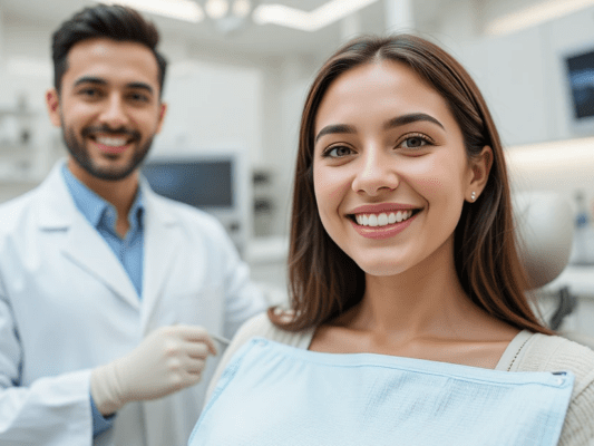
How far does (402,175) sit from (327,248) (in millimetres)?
300

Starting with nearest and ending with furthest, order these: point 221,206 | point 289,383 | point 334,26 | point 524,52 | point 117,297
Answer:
point 289,383
point 117,297
point 524,52
point 221,206
point 334,26

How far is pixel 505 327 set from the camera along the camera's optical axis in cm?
94

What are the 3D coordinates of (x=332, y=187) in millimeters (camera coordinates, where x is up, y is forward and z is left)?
(55, 868, -55)

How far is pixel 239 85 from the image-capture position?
4419 mm

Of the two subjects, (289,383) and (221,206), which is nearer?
(289,383)

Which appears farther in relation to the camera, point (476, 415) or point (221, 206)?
point (221, 206)

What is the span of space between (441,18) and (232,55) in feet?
8.14

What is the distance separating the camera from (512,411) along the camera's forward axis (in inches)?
29.2

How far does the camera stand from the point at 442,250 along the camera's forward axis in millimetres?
956

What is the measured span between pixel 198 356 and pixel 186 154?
2.81 metres

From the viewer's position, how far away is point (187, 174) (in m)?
3.81

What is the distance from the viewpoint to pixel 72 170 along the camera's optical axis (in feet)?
4.82

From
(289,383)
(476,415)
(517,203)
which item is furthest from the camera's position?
(517,203)

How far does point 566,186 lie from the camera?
307 centimetres

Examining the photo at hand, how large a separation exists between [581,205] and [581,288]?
0.91 m

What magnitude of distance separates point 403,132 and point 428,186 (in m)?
0.09

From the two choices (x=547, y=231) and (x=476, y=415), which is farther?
(x=547, y=231)

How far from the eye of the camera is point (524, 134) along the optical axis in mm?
2915

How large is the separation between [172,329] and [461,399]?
0.59 metres

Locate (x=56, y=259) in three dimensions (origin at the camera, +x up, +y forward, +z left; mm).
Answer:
(-87, 1294, 577)

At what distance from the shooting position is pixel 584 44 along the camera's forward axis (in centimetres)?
246

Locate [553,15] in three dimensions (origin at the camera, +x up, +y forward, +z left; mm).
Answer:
(1617, 4407, -1988)
